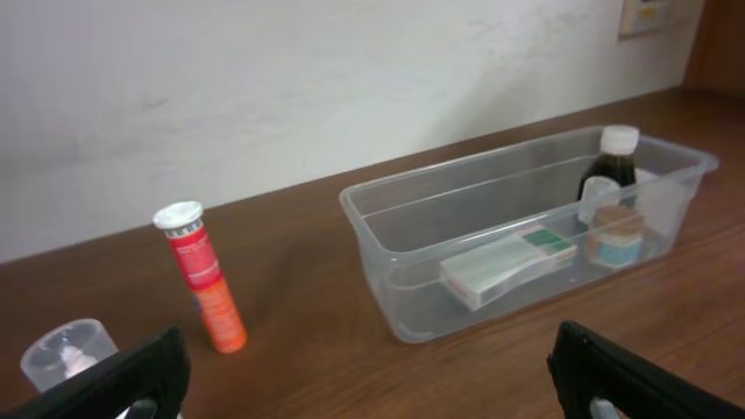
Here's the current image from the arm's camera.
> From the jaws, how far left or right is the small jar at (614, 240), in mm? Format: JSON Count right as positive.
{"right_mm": 217}
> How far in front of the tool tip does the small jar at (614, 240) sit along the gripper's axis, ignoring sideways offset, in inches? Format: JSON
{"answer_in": 8.7}
